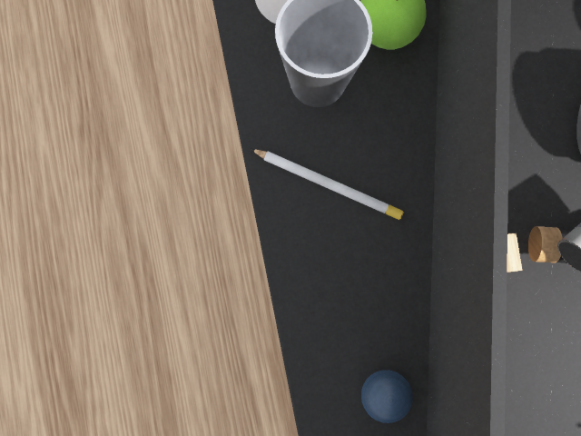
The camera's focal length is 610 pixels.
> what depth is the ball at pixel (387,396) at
~49.5 cm
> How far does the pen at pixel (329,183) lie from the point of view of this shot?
~55.2 cm
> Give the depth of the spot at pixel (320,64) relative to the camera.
~57.1 cm
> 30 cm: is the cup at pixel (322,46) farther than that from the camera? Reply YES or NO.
YES
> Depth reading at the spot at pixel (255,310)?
~139.4 cm
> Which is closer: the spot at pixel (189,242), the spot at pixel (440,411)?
the spot at pixel (440,411)
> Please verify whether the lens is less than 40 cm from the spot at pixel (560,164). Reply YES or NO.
NO
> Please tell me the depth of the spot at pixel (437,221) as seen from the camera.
~54.1 cm
